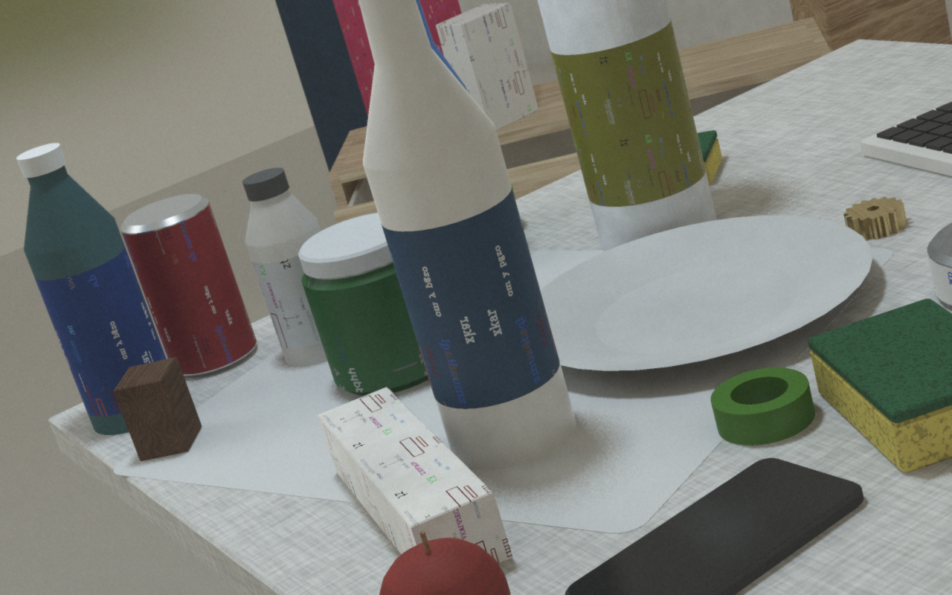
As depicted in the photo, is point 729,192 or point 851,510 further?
point 729,192

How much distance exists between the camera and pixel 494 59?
252.0cm

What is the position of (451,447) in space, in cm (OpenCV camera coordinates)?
(-1.4, 8.8, 97.0)

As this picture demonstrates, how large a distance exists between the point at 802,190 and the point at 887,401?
1.423ft

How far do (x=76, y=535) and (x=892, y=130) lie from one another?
2380 millimetres

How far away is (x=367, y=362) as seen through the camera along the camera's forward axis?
42.50 inches

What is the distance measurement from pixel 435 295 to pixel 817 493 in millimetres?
235

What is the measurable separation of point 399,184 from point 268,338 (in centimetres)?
39.0

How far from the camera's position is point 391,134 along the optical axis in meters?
0.89

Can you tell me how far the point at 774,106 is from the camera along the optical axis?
145.1 cm

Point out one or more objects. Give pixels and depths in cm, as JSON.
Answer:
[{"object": "bottle", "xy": [281, 262], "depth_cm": 114.9}, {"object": "block", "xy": [158, 409], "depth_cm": 108.3}]

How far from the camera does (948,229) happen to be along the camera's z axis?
1.01m

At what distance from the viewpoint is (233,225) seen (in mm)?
5017

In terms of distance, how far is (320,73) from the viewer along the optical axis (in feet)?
13.63

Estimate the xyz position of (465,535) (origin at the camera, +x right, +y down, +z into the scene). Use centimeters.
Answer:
(-0.5, 12.1, 83.9)

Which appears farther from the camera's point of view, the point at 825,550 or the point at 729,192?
the point at 729,192

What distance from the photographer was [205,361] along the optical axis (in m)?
1.21

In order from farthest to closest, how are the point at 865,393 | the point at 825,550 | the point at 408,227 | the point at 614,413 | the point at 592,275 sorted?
the point at 592,275 > the point at 614,413 > the point at 408,227 > the point at 865,393 > the point at 825,550
